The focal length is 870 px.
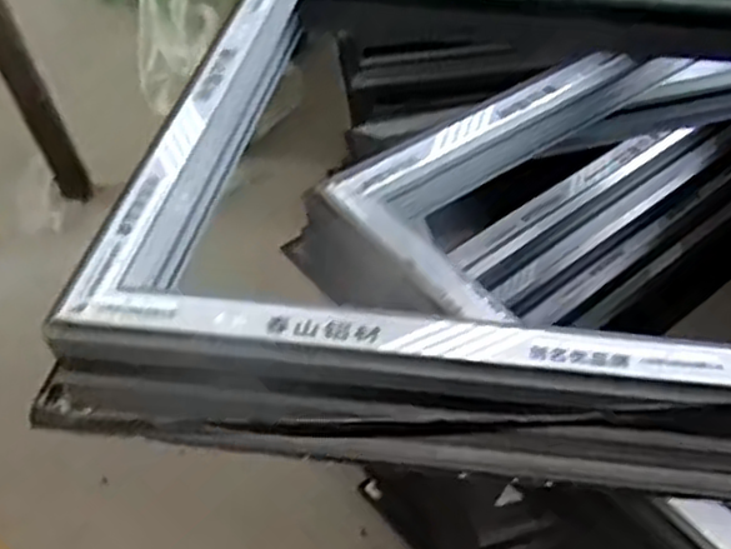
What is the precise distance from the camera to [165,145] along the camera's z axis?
68.8cm

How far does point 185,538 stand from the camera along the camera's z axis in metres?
1.116

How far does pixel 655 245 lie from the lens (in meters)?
1.147

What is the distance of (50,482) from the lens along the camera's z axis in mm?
1137

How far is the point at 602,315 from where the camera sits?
1220 millimetres

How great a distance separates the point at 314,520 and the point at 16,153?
0.952 m

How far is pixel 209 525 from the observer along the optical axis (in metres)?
1.116

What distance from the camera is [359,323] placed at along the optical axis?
548 mm

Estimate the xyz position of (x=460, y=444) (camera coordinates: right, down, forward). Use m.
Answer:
(0.063, 0.110, 0.546)

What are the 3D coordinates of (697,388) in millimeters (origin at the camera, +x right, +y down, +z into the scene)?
(198, 68, 486)

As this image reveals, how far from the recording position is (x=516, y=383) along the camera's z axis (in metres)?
0.515

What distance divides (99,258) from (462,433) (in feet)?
0.871

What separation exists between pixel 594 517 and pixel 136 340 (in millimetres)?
314

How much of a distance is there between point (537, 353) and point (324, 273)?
1.063ft

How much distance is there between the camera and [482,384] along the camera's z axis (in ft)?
1.716

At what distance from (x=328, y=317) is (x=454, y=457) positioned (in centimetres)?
12.0

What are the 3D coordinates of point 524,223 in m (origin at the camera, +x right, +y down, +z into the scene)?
(0.175, -0.054, 0.925)

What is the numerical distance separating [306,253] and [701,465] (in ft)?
1.364
